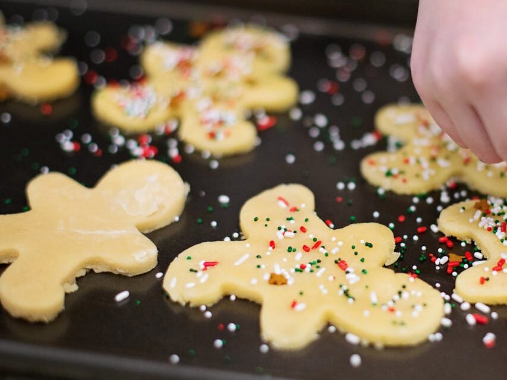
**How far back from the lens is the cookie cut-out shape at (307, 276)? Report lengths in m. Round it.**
Approximately 0.39 m.

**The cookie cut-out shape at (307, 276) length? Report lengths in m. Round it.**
Around 0.09 m, longest side.

